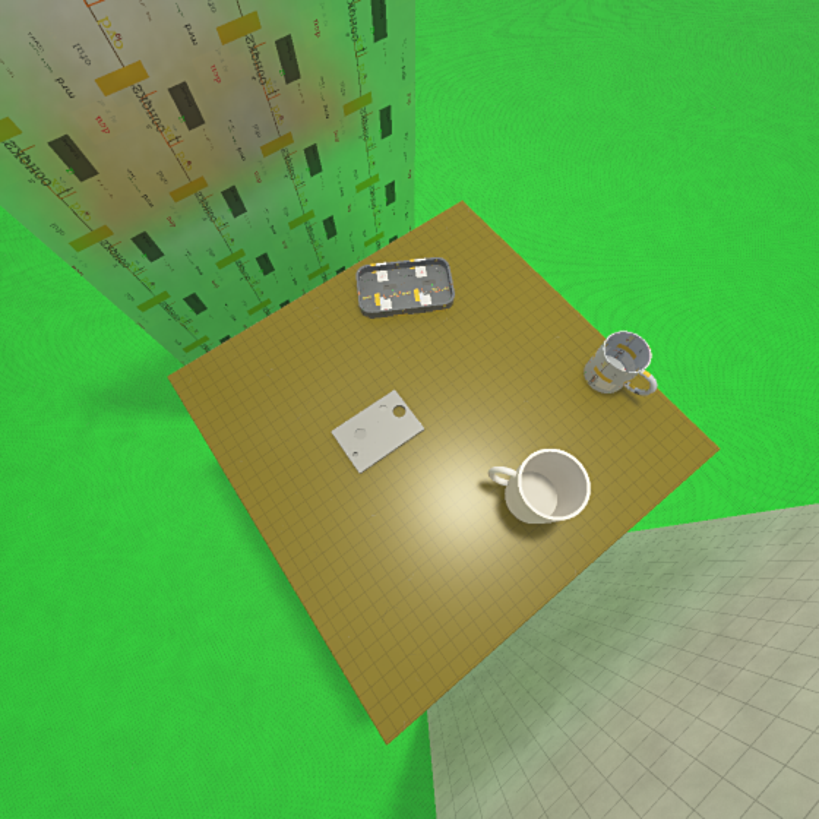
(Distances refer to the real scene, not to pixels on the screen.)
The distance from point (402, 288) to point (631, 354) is 43.9 centimetres.
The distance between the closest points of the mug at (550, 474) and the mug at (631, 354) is 18.2 centimetres.
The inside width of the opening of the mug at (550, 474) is 9.2 centimetres.
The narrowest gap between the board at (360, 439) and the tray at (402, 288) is 15.8 centimetres.
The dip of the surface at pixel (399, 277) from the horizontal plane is 1 deg.
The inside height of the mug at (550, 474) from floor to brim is 11.4 centimetres.
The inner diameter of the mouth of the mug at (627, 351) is 7.4 centimetres.
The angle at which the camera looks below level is 70 deg.
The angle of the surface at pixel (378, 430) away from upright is 90 deg.
